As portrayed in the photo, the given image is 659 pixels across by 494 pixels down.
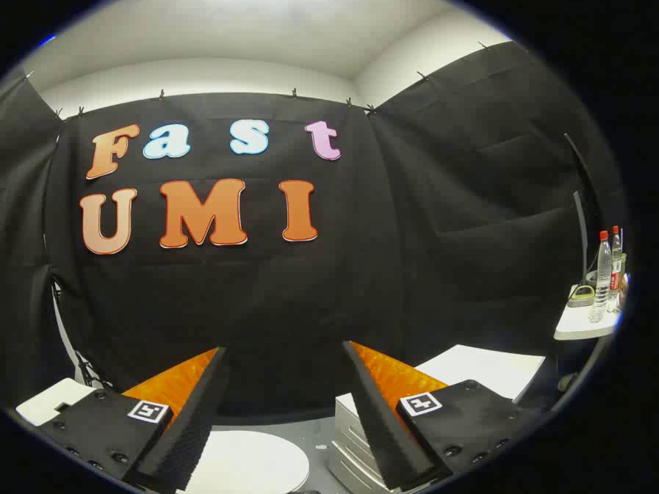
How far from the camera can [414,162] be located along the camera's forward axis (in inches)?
51.16

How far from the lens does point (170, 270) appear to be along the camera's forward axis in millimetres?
899

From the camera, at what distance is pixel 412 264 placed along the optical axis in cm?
128.7

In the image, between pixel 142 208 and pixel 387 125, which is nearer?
pixel 142 208

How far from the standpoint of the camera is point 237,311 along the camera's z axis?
997mm

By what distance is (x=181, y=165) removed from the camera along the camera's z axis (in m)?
0.957

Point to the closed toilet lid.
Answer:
[247, 464]

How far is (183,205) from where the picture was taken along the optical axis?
0.936m

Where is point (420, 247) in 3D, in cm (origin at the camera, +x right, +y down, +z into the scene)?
(50.0, 0.2, 125.2)

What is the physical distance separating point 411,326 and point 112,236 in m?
1.658

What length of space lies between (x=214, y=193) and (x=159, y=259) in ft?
1.441

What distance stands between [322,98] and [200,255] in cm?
151.1

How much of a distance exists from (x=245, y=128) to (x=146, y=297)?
45.49 inches

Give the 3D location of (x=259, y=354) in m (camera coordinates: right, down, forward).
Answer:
(-0.316, 0.596, 1.018)

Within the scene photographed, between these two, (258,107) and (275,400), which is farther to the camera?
(258,107)

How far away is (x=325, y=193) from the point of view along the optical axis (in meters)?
1.235

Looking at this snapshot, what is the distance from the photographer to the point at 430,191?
47.90 inches

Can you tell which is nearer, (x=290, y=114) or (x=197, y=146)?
(x=197, y=146)
